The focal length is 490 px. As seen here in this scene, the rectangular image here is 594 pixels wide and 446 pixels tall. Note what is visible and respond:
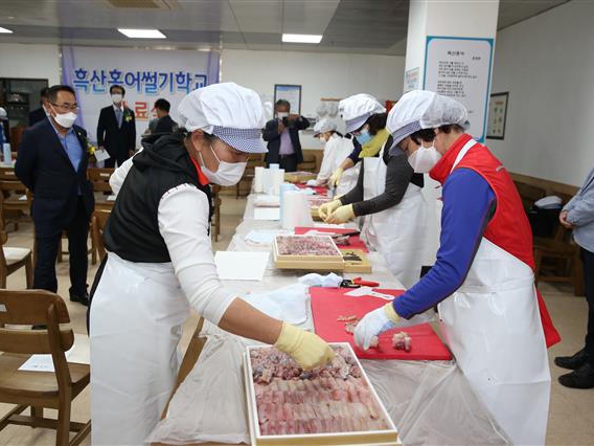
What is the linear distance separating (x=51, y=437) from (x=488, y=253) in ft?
6.57

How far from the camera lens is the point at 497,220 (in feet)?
4.45

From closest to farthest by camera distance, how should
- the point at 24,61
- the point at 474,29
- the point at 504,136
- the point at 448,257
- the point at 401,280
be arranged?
the point at 448,257 → the point at 401,280 → the point at 474,29 → the point at 504,136 → the point at 24,61

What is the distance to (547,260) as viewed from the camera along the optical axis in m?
4.92

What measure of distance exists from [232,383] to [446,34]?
337 centimetres

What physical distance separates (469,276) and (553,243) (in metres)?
3.56

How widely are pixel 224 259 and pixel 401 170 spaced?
104 centimetres

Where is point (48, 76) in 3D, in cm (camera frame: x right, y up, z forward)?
(-432, 254, 836)

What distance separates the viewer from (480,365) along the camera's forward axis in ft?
4.33

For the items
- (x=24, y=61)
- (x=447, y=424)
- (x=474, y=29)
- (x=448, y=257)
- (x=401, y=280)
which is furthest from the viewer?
(x=24, y=61)

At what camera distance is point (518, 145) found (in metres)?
5.86

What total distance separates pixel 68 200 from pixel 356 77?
21.6 ft

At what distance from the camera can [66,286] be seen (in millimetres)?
3963

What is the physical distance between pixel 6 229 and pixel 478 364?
6047 mm

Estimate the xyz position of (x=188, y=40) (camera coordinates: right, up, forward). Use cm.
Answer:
(-175, 294, 780)

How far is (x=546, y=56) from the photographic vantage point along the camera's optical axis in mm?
5282

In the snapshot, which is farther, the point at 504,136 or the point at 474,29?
the point at 504,136

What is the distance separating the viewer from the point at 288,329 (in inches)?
44.3

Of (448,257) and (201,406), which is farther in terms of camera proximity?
(448,257)

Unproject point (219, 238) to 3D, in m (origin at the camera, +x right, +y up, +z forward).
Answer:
(-0.91, -0.18, 5.68)

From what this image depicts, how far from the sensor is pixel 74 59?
8.22 meters

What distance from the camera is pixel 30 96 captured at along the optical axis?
8.46 m

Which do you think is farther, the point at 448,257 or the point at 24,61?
the point at 24,61
